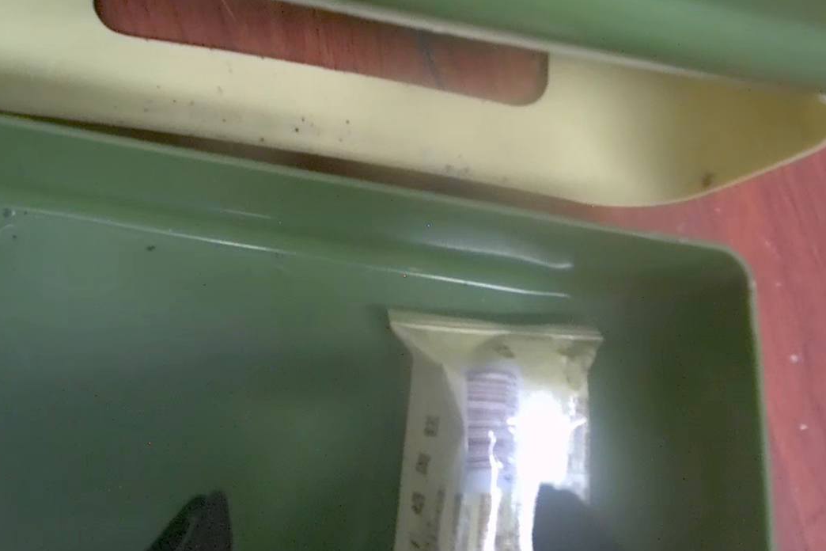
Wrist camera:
1. Sideways, where's the beige packet @ [494, 440] compared to the fingertips? Use cm.
2.4 centimeters right
2. How far would the fingers have to move in a straight line to touch the barcode @ [489, 384]? Use cm.
about 3.8 centimeters
3. tcp to the beige packet @ [494, 440] along the approach axis, how far
Use cm.
about 2.2 centimeters
